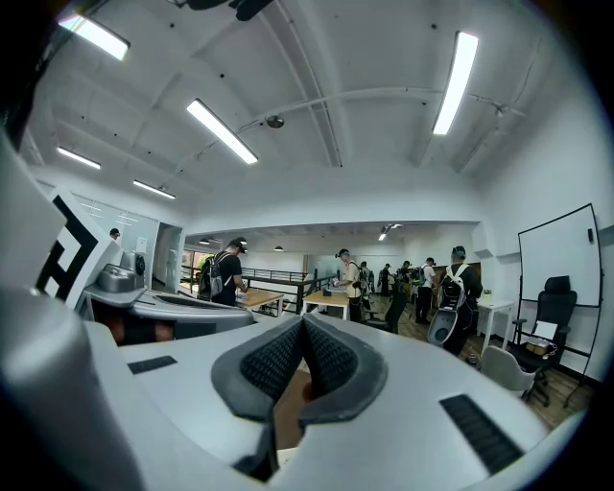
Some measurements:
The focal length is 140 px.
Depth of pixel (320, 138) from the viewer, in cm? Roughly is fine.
209 cm

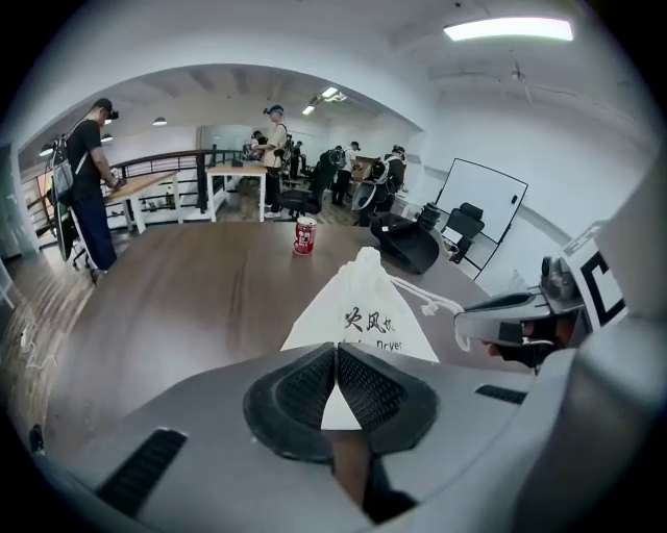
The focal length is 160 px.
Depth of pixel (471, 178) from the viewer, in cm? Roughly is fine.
167 cm

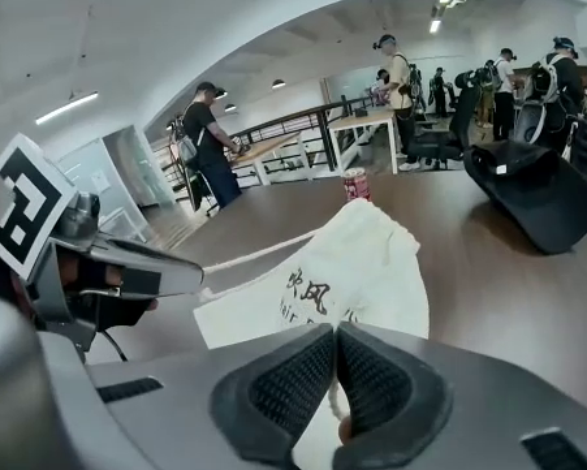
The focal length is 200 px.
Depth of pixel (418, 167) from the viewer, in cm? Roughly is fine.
196 cm

